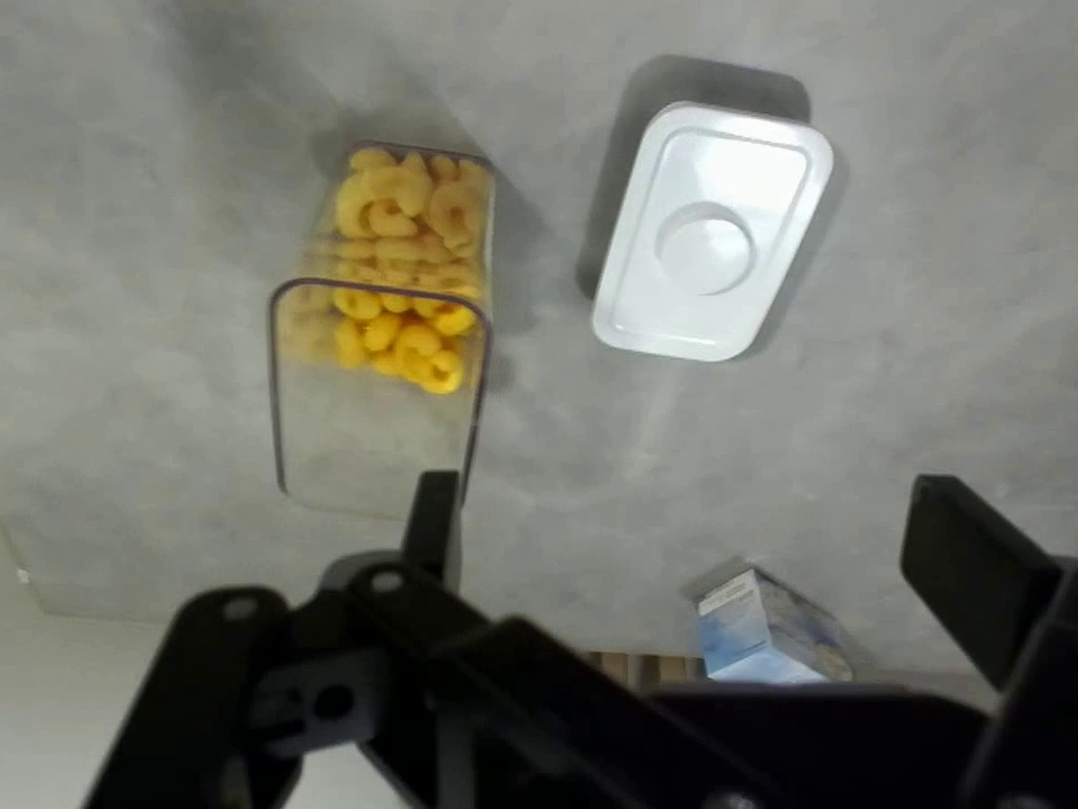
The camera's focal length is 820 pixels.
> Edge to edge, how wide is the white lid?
108 millimeters
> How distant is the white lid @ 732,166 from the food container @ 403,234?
187 millimeters
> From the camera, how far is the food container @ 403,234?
464 millimeters
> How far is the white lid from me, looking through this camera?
456 millimeters
